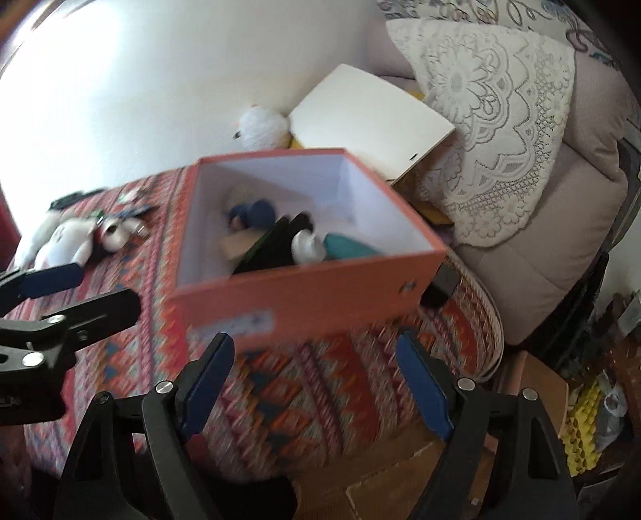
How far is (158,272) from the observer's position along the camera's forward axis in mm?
372

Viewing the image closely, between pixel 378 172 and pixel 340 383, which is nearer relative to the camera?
pixel 340 383

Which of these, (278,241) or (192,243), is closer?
(192,243)

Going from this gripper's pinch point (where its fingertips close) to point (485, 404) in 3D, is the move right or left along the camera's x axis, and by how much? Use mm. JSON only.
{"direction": "right", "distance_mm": 54}

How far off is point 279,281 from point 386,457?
2.032ft

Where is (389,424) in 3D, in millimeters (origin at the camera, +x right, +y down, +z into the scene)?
(101, 210, 281)

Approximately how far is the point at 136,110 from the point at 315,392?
974 mm

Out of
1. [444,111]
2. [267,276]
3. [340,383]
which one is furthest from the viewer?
[444,111]

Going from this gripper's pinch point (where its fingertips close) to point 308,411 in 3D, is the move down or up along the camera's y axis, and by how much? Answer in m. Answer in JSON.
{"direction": "down", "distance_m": 0.133}

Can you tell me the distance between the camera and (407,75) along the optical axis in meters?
0.536

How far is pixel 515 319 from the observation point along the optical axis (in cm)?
43.2

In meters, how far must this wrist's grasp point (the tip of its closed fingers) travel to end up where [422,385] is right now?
0.062

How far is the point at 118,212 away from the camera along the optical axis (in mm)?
493

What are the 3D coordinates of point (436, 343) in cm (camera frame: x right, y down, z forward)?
(19.0, 11.3, 34.6)

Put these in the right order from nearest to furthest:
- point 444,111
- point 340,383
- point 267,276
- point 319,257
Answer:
point 267,276 < point 340,383 < point 319,257 < point 444,111

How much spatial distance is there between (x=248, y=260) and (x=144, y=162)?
74.2 centimetres

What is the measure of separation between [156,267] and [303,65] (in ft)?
2.667

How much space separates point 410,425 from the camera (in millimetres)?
297

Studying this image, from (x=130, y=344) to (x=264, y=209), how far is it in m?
0.310

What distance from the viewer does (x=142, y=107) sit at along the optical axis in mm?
545

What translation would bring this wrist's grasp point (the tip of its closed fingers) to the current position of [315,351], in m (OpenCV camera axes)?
(-0.002, 0.068, 0.186)

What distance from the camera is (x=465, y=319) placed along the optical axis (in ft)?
1.249

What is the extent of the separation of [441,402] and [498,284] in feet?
1.729

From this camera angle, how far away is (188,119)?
2.149 ft

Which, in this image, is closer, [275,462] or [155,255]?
[275,462]

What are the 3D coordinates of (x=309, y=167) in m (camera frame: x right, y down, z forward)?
(-0.014, -0.228, 0.507)

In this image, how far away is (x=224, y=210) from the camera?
0.506 m
